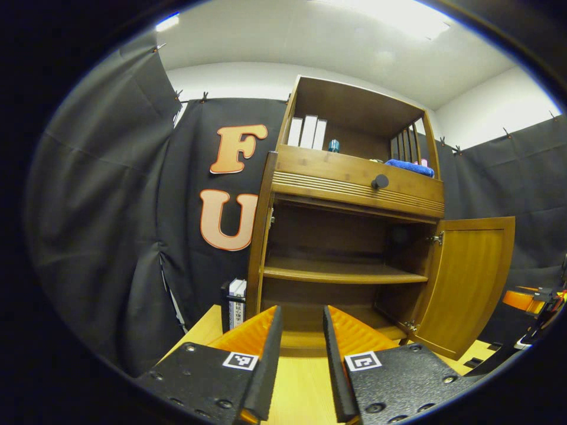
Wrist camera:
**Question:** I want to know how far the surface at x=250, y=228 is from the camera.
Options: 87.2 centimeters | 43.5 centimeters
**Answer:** 87.2 centimeters

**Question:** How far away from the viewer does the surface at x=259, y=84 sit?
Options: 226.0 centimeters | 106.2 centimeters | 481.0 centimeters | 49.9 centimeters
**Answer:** 106.2 centimeters

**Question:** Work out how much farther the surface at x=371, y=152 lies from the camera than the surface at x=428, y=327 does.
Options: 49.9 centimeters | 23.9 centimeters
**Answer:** 49.9 centimeters

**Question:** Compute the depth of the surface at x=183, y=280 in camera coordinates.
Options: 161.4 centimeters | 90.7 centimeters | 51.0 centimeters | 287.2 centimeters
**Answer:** 90.7 centimeters

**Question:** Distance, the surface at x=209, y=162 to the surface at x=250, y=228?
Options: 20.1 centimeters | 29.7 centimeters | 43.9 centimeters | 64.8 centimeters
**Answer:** 43.9 centimeters

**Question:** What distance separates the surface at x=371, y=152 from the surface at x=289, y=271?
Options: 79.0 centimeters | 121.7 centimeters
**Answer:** 79.0 centimeters

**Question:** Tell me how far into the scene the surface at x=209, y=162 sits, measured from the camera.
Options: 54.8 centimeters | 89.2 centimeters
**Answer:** 89.2 centimeters

